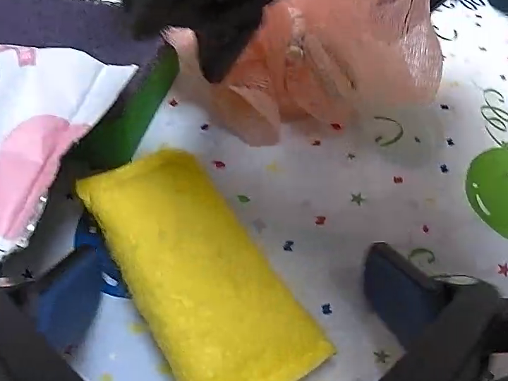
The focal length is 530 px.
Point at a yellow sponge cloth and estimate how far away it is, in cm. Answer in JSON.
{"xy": [232, 334], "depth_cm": 12.8}
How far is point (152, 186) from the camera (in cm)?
16.5
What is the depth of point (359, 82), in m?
0.180
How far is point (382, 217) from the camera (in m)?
0.176
